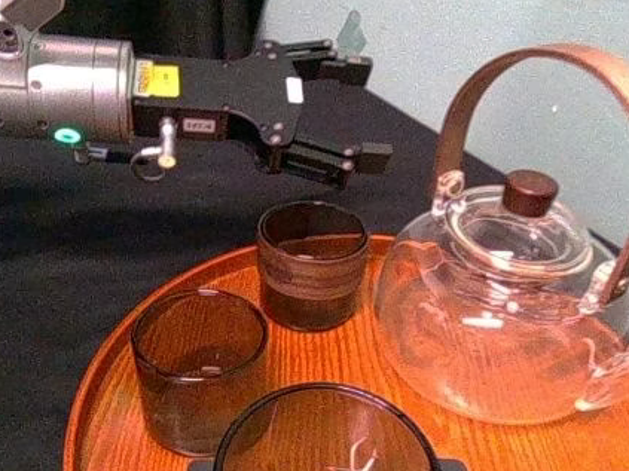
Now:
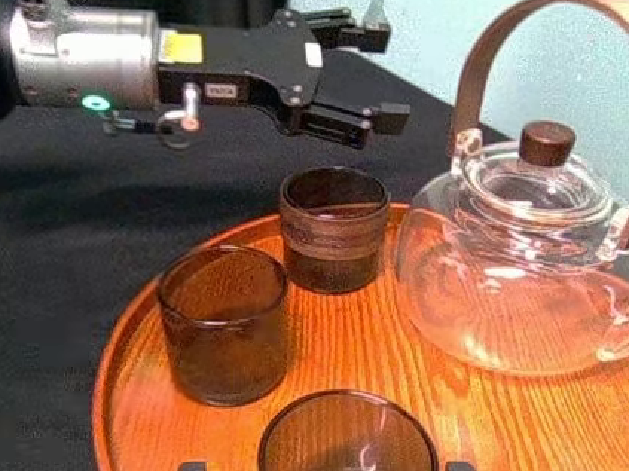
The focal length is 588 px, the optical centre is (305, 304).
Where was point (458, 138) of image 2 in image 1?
[440, 180]
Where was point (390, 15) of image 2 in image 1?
[369, 33]
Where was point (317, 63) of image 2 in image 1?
[298, 99]
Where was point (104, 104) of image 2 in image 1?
[76, 137]
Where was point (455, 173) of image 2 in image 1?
[436, 214]
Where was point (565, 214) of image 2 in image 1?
[546, 266]
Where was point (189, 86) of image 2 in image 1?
[166, 122]
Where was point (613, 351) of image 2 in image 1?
[592, 401]
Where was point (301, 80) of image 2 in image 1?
[281, 118]
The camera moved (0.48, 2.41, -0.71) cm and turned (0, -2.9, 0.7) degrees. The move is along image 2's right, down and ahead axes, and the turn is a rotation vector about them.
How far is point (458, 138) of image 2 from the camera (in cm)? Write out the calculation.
Match in image 1: (440, 180)
Lens distortion: small
With the camera's turn undone = (440, 180) rotated by (0, 2.9, -0.7) degrees = (470, 177)
Parallax in y = 177 - 138 = 39 px
Pixels from centre = 177 - 304 = -127 px
Depth = (focal length · move down - pixels from centre · move ahead) / parallax = (588 · 2.41 - (-127) · (-0.71)) / 39 = (1417.08 - 90.17) / 39 = 1326.91 / 39 = 34.0 cm
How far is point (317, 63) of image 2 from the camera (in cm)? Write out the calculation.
Match in image 1: (298, 99)
Lens distortion: small
With the camera's turn undone = (298, 99) rotated by (0, 2.9, -0.7) degrees = (325, 99)
Parallax in y = 99 - 63 = 36 px
Pixels from centre = 99 - 304 = -205 px
Depth = (focal length · move down - pixels from centre · move ahead) / parallax = (588 · 2.41 - (-205) · (-0.71)) / 36 = (1417.08 - 145.55) / 36 = 1271.53 / 36 = 35.3 cm
